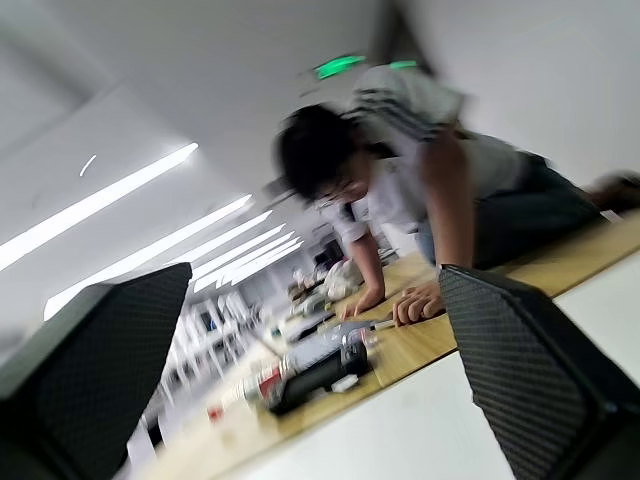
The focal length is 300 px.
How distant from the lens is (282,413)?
1.785ft

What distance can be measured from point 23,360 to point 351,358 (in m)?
0.531

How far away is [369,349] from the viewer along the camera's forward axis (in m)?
0.628

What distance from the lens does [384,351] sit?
1.891 feet

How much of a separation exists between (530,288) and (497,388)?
2.4 centimetres

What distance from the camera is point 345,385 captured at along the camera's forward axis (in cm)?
50.4

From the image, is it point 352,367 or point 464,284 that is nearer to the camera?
point 464,284

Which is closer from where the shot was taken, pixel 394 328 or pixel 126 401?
pixel 126 401

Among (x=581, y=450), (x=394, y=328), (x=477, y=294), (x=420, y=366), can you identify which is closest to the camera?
(x=581, y=450)

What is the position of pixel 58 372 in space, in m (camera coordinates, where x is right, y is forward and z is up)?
(-0.043, 0.049, -0.019)

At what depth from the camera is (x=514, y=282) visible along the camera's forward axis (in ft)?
0.233

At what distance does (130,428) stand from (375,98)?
784mm

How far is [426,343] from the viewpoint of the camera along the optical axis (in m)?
0.505

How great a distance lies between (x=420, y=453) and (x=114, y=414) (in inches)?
11.42

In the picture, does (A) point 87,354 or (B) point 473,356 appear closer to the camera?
(A) point 87,354

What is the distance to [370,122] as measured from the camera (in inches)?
28.71

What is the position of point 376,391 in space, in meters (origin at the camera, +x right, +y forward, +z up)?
(0.080, 0.439, -0.196)

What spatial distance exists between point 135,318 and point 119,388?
0.014m

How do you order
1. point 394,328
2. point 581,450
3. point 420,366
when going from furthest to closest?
point 394,328, point 420,366, point 581,450

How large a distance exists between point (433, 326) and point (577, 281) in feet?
0.744

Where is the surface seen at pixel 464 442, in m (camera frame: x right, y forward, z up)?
(0.122, 0.259, -0.159)

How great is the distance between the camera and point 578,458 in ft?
0.166

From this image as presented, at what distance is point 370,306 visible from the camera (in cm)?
105.6
